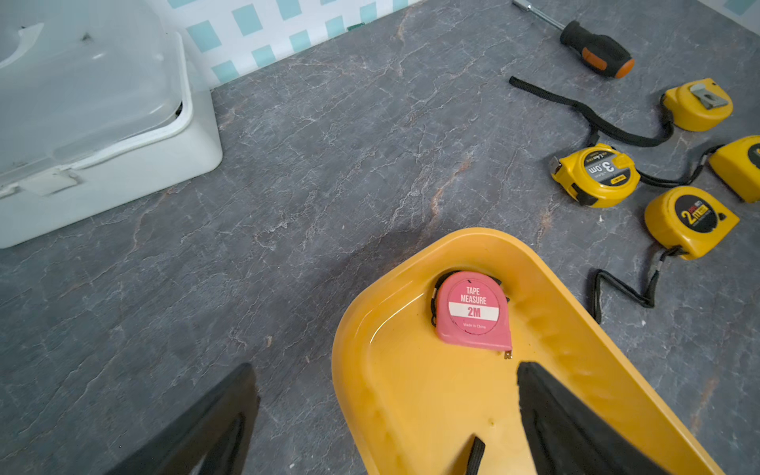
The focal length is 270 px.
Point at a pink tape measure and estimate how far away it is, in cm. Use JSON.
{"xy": [468, 305], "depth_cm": 21.9}
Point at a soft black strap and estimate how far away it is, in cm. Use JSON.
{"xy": [600, 126], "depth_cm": 30.2}
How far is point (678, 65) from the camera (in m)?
0.346
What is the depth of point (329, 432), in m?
0.212
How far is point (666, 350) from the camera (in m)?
0.223
